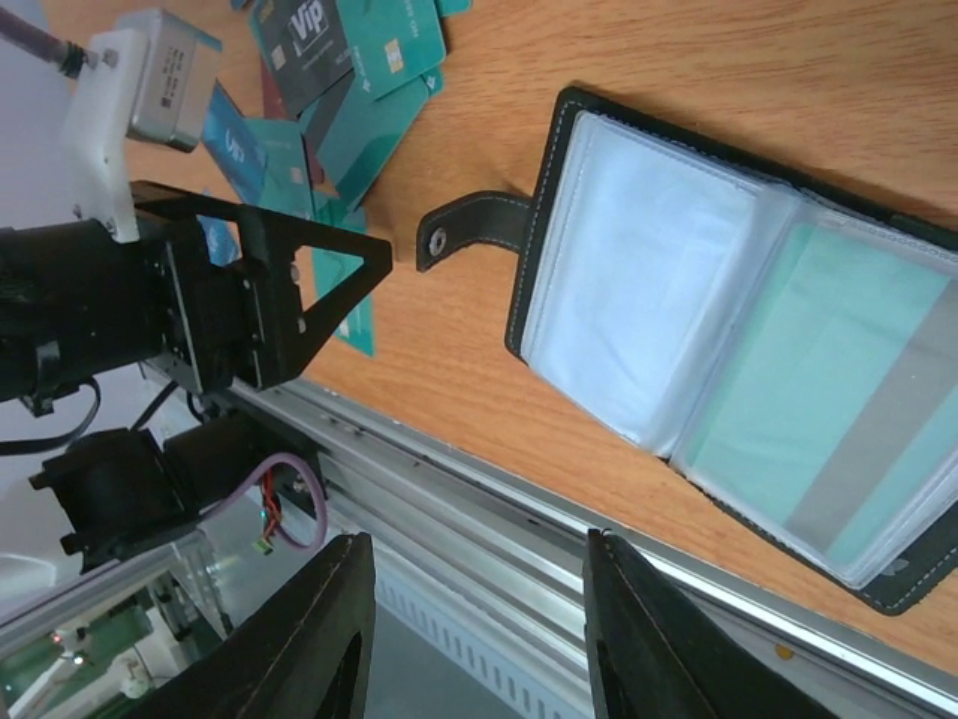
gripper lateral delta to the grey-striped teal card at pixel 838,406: Right: 9.4 cm
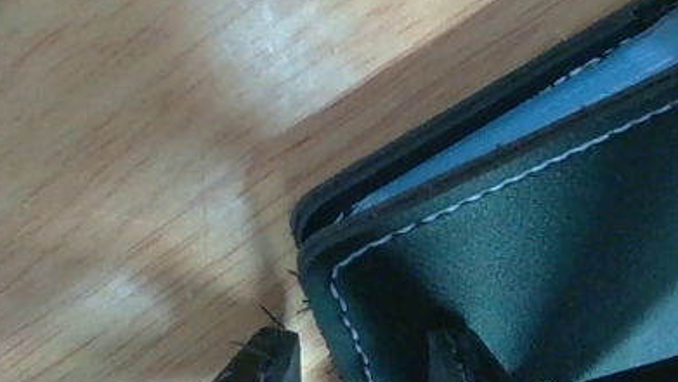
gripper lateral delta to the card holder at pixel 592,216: Right: 3.0 cm
